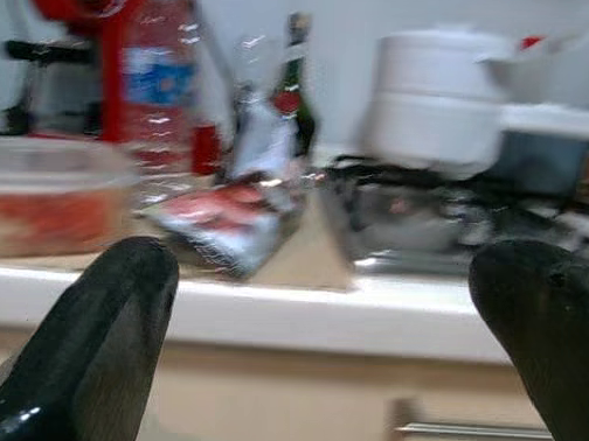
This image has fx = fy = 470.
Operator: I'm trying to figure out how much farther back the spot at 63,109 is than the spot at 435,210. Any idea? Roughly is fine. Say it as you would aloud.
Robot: two hundred sixty-nine millimetres
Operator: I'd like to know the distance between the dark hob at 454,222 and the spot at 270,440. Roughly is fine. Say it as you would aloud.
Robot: two hundred eighty millimetres
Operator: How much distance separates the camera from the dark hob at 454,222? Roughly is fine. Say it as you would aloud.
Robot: four hundred eighty-four millimetres
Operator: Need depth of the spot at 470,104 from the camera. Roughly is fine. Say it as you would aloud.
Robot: five hundred eighty-three millimetres
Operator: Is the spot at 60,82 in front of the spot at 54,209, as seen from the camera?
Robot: no
